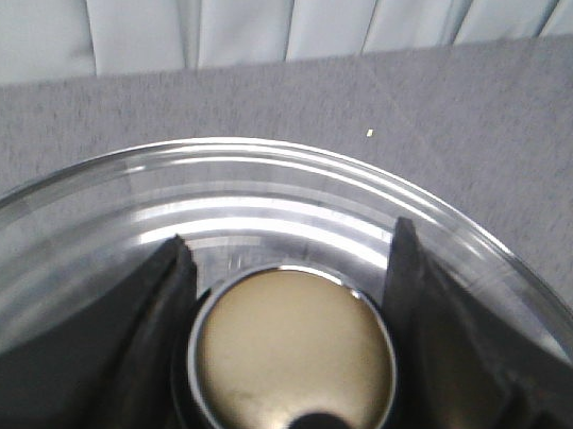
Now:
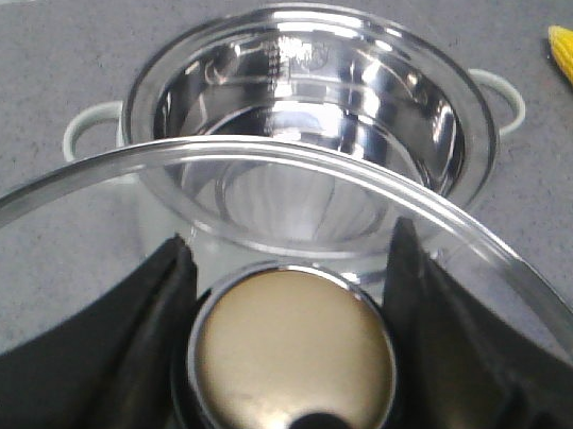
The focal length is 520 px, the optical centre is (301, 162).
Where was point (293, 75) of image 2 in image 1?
hidden
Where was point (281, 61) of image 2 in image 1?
hidden
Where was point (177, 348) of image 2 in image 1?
on the gripper
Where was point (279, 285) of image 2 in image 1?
moved
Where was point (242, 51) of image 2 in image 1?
hidden
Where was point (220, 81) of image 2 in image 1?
hidden
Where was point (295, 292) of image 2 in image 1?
moved
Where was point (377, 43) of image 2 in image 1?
hidden
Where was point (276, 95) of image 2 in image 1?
hidden
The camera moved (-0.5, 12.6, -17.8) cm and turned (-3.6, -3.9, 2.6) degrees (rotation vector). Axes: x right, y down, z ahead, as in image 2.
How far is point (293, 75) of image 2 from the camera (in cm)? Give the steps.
In image 1: hidden, so can't triangulate
Depth ≈ 43.2 cm
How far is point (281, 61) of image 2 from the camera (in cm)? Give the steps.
In image 1: hidden, so can't triangulate
Depth ≈ 42.1 cm
